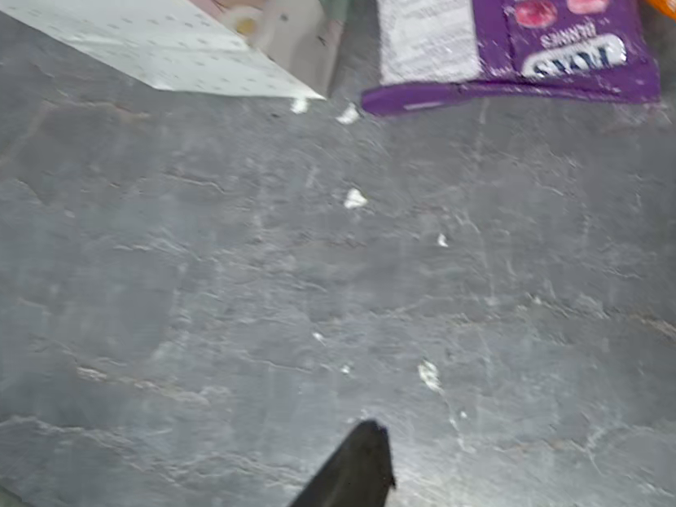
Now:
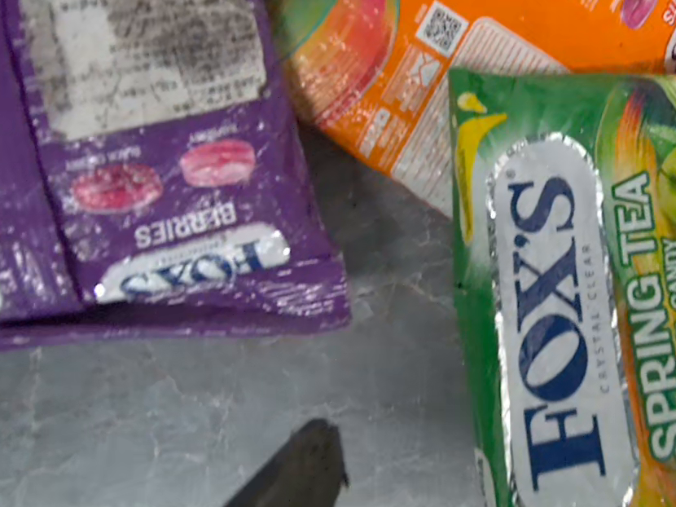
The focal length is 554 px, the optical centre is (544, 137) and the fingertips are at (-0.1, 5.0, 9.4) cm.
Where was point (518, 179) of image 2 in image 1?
out of view
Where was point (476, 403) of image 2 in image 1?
out of view
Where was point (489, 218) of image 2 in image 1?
out of view
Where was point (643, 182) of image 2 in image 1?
out of view
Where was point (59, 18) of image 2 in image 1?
out of view
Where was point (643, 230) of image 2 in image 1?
out of view
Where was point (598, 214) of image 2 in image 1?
out of view
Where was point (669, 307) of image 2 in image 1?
out of view
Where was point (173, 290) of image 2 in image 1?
[559, 72]
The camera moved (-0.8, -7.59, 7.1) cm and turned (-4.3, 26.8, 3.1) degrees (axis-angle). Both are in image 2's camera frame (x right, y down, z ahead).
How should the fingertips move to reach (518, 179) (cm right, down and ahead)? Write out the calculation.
In image 1: out of view, so can't triangulate
Depth ≈ 15.1 cm
Right of the camera = (x − centre x) × depth / focal length = (518 − 544) × 15.1 / 554 = -0.7 cm
Down from the camera = (y − centre y) × depth / focal length = (179 − 137) × 15.1 / 554 = 1.1 cm
From the fingertips = (right, down, depth) − fingertips = (-0.7, 1.1, 15.1) − (-0.1, 5.0, 9.4) = (-0.6, -3.9, 5.7) cm
Between the fingers? no
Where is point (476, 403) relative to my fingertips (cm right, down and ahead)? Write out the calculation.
In image 1: out of view, so can't triangulate
Depth ≈ 14.7 cm
Right of the camera ≈ -1.8 cm
Down from the camera ≈ 6.6 cm
From the fingertips = (right, down, depth) − fingertips = (-1.8, 6.6, 14.7) − (-0.1, 5.0, 9.4) = (-1.7, 1.6, 5.3) cm
Between the fingers? no
